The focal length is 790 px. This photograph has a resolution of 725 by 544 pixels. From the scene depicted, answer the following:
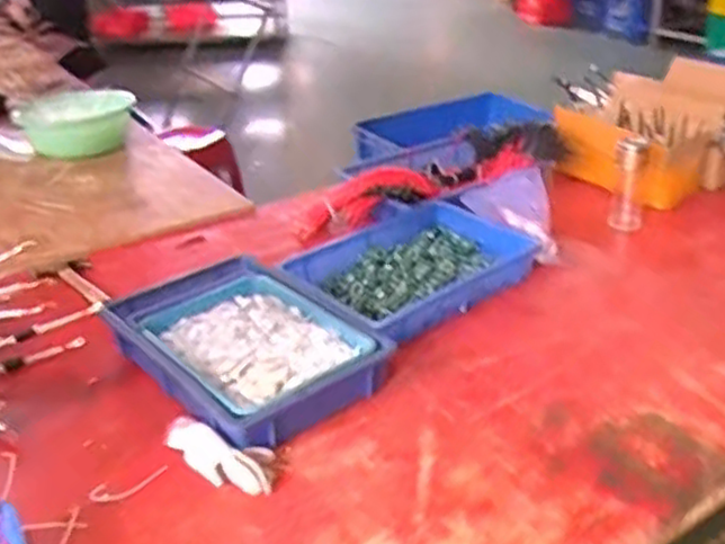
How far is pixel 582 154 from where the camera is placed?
184.1cm

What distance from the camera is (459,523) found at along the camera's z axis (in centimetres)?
98.5

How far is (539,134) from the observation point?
1879 mm

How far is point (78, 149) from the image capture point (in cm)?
234.0

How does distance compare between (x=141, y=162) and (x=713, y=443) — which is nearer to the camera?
(x=713, y=443)

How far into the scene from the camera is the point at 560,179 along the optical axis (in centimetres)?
187.9

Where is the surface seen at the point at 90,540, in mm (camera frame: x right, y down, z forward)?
(-335, 331, 1001)

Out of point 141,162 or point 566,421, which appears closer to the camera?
point 566,421

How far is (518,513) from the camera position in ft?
3.255

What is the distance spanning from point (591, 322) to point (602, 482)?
40.3 centimetres

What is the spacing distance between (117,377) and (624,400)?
0.799m

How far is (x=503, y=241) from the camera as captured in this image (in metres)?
1.564

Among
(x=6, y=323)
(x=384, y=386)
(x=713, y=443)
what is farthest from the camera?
(x=6, y=323)

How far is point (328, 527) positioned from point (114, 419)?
0.416 meters

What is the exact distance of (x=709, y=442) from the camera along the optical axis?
1093mm

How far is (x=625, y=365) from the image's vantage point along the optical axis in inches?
49.65

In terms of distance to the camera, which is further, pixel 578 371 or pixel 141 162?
pixel 141 162

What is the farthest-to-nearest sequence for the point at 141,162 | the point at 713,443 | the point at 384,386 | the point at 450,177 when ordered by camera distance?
the point at 141,162, the point at 450,177, the point at 384,386, the point at 713,443

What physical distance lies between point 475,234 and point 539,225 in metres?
0.129

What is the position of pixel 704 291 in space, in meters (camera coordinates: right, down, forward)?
(0.678, 0.038, 1.532)

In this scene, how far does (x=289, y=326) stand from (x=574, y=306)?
1.727 ft

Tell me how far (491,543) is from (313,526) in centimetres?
22.1

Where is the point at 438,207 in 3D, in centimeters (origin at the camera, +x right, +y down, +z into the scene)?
(15.8, -13.4, 164.0)
